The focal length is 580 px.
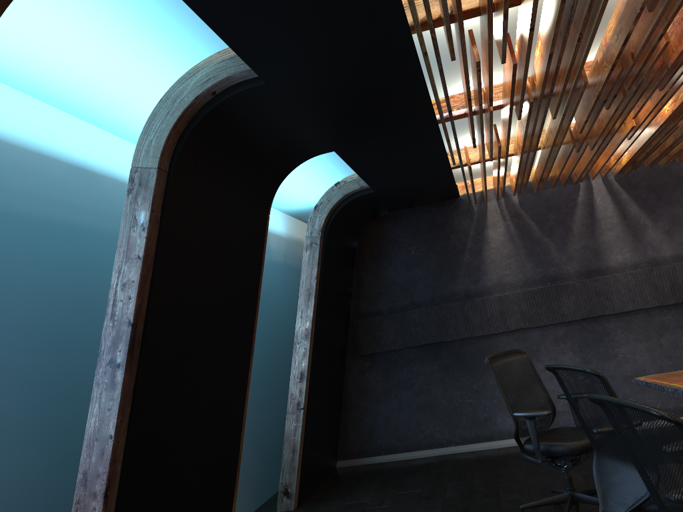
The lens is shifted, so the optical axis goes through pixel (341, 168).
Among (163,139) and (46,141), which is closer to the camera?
(163,139)

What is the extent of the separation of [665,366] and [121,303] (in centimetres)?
631

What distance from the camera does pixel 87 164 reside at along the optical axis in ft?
15.2

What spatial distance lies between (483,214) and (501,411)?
242 cm

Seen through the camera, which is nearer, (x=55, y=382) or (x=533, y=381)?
(x=55, y=382)

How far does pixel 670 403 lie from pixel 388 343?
3296mm

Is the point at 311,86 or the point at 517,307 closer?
the point at 311,86

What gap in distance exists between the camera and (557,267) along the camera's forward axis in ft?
23.9

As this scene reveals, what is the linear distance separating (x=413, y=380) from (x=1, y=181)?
5460 mm

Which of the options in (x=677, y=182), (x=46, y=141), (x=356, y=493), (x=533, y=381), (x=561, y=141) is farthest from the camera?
(x=677, y=182)

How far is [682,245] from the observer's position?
7.01 metres

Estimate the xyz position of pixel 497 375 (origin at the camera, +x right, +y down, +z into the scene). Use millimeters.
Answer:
(1242, 1654, 4664)

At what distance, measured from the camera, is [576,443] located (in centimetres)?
419

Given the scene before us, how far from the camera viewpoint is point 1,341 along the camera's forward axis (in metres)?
3.46

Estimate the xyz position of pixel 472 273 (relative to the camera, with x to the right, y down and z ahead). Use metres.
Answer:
(1.69, 1.35, 7.53)

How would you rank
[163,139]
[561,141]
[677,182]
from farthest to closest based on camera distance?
[677,182]
[561,141]
[163,139]

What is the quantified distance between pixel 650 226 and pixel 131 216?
20.7 feet

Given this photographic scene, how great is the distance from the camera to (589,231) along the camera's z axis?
7.30 m

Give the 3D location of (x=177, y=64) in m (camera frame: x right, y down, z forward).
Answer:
(-1.15, -0.73, 4.08)

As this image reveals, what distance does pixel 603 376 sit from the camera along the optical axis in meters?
2.94

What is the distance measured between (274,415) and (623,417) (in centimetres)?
578

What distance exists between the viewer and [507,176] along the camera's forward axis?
7.70 m

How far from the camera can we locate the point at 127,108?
462cm
